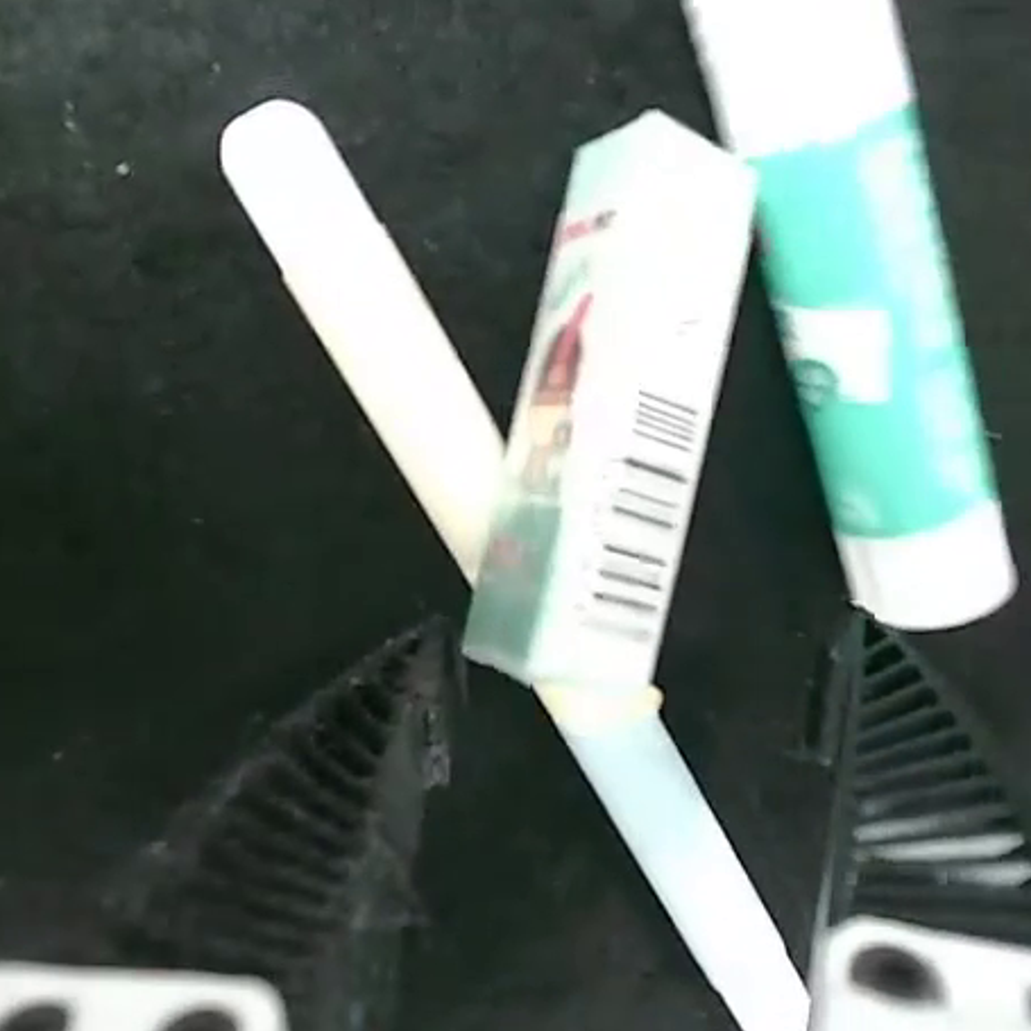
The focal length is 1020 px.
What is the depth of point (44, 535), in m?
0.12
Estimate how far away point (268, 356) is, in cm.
11.5
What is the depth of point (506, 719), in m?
0.13
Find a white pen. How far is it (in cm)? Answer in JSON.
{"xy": [375, 325], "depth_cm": 11.4}
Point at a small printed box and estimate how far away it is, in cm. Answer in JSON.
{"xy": [612, 418], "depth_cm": 10.4}
